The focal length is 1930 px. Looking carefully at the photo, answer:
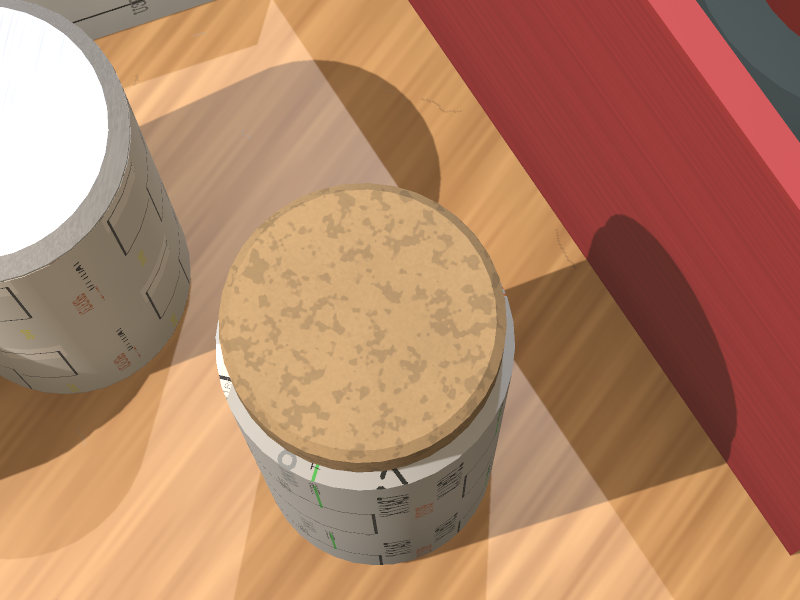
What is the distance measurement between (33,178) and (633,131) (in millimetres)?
131

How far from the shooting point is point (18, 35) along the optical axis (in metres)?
0.420

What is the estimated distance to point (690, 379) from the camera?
503 millimetres

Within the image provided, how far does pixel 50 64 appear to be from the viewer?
418mm

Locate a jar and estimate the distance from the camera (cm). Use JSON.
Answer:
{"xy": [368, 368], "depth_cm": 37.0}

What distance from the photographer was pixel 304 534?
0.497m

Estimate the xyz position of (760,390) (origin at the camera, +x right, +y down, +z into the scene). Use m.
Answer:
(0.084, 0.021, 0.449)

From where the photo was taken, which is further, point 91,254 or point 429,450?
point 91,254

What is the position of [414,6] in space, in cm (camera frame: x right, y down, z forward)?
(0.4, -8.4, 55.0)

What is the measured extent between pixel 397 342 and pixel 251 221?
0.172m

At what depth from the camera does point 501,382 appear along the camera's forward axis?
0.388m

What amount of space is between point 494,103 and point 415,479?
0.170m

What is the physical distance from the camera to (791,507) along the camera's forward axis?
0.483 metres

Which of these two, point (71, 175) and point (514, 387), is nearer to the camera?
point (71, 175)

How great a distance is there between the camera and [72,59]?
41.9 cm

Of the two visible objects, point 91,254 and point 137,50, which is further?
point 137,50

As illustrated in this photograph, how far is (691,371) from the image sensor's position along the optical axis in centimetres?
49.7
